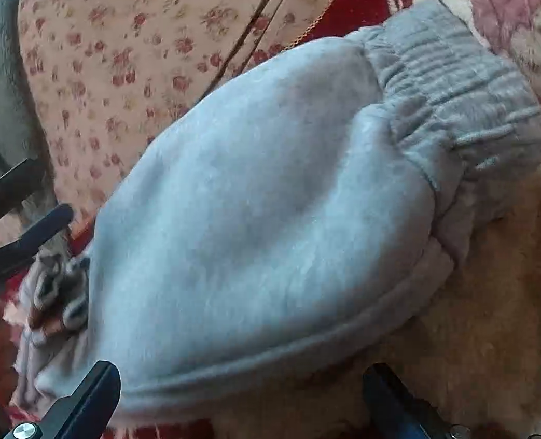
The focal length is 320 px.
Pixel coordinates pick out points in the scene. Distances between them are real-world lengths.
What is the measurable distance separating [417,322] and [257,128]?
91mm

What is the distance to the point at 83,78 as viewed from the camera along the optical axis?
473 millimetres

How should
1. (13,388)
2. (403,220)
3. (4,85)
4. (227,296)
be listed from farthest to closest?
(4,85), (13,388), (227,296), (403,220)

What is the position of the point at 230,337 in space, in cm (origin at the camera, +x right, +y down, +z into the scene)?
(-1.1, 3.4, 8.8)

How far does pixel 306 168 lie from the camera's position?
0.309 ft

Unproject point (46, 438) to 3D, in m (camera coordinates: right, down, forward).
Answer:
(-0.058, 0.054, 0.052)

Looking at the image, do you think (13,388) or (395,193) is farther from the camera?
(13,388)

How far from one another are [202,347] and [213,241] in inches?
1.40

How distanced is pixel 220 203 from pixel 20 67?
2.272ft

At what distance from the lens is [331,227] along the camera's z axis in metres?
0.081

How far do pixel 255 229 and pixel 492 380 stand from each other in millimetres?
94

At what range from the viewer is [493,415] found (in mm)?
69

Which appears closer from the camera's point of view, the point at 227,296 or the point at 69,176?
the point at 227,296

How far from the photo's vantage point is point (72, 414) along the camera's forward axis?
0.210ft

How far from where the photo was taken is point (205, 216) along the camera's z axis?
0.365ft

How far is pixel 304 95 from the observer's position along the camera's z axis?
104mm

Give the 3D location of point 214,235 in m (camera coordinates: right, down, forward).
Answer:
(-0.019, 0.005, 0.106)

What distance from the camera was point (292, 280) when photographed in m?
0.081

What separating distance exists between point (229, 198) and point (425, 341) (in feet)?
0.282

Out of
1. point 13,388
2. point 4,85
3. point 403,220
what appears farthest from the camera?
point 4,85

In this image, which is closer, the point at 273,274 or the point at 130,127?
the point at 273,274

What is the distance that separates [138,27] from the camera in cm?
41.7

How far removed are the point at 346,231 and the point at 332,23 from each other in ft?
1.180
